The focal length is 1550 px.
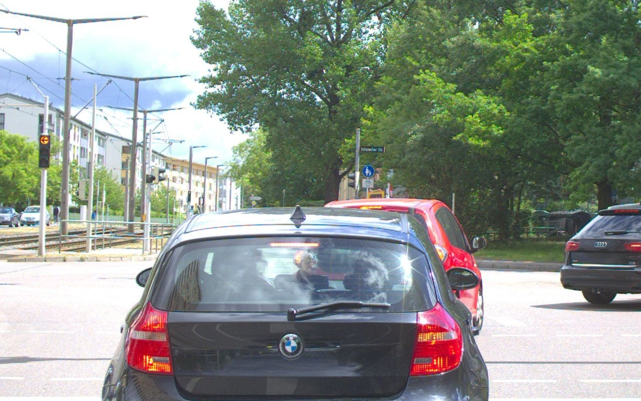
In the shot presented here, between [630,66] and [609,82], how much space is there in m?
0.96

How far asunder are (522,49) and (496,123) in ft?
12.4

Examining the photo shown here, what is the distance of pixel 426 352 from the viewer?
20.7 ft

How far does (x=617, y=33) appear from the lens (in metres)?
43.2

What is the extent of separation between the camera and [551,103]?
48645 millimetres

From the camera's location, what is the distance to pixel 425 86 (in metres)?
59.6

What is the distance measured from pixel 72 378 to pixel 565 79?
125 feet

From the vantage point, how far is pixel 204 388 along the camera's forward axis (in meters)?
6.24

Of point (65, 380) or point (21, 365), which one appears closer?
point (65, 380)

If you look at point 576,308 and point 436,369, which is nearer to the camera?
point 436,369

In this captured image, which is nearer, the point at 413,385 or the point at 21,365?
the point at 413,385

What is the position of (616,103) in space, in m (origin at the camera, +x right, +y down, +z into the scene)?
(8.93, -2.91, 46.69)

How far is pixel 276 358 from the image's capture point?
621 centimetres

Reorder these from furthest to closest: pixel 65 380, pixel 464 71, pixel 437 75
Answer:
pixel 437 75
pixel 464 71
pixel 65 380

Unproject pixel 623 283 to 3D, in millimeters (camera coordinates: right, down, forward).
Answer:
(4065, 1104, 20723)

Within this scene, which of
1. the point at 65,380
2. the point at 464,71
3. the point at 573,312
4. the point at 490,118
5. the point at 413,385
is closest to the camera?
the point at 413,385

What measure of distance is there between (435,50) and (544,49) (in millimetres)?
7368

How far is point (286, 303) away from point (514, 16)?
52.8 metres

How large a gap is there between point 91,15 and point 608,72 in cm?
3295

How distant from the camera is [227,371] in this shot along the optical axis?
624cm

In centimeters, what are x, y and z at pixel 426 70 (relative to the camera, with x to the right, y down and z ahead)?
(394, -484, 5779)

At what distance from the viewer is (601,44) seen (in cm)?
4890

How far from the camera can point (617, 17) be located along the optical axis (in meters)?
43.2
